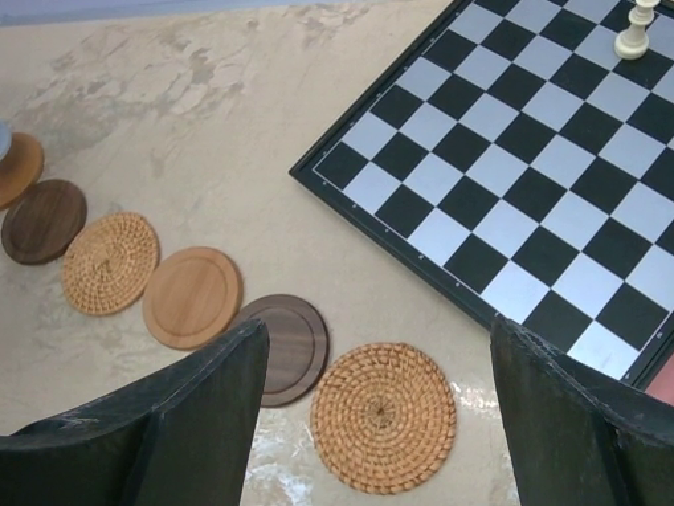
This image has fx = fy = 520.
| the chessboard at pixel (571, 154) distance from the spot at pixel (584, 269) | 9.4 centimetres |
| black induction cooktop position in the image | No black induction cooktop in view |
